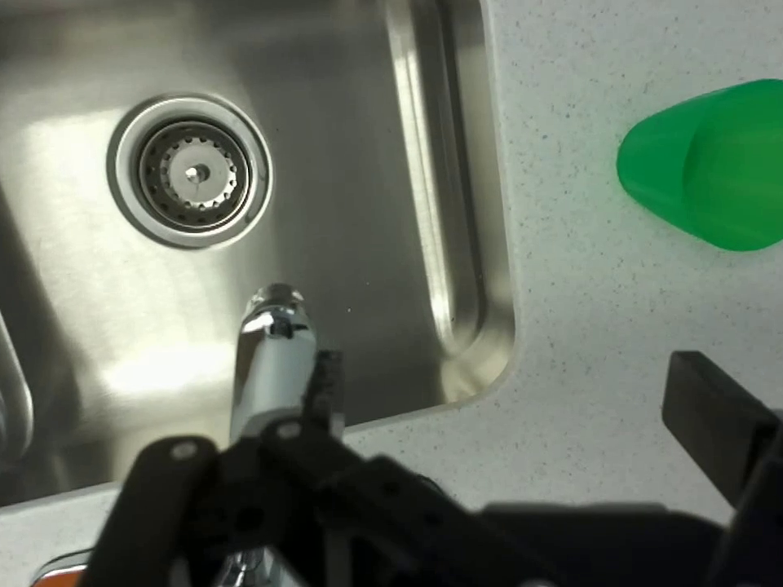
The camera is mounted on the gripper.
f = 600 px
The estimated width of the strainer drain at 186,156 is 0.12m.
